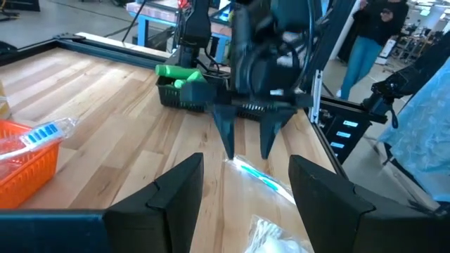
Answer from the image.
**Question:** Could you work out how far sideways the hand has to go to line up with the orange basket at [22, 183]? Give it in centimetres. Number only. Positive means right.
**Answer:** -22.8

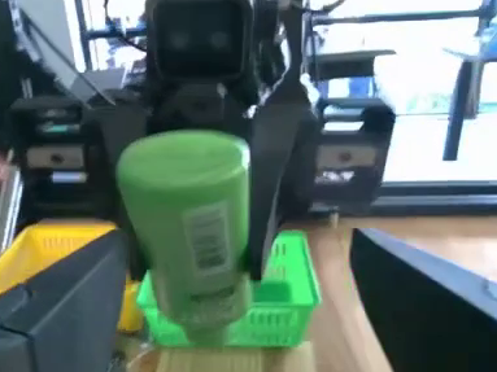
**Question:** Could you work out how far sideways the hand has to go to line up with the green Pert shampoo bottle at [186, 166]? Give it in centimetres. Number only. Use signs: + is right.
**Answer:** -1.6

